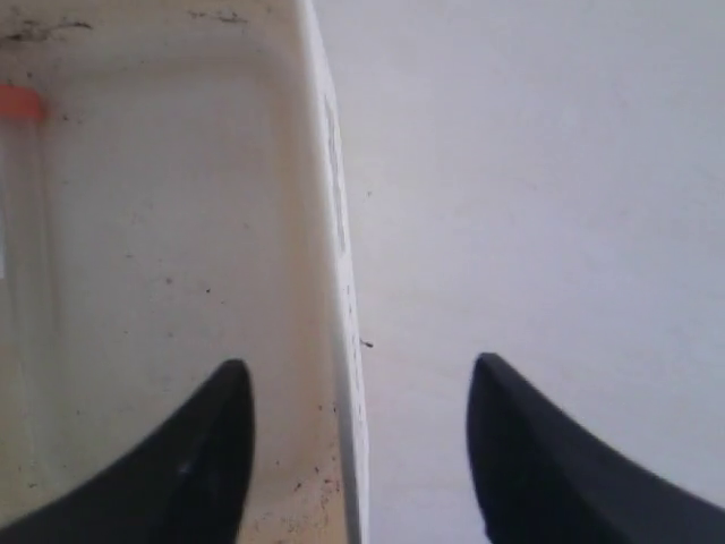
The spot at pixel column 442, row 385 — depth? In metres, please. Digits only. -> 0.231
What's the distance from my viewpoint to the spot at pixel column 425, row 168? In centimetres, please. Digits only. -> 22.7
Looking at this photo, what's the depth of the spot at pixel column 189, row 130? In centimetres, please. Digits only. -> 23.0
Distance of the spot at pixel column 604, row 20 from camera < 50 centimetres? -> Yes
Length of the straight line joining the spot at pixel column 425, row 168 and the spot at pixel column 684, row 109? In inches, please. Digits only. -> 4.1
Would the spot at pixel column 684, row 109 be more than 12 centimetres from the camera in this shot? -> Yes
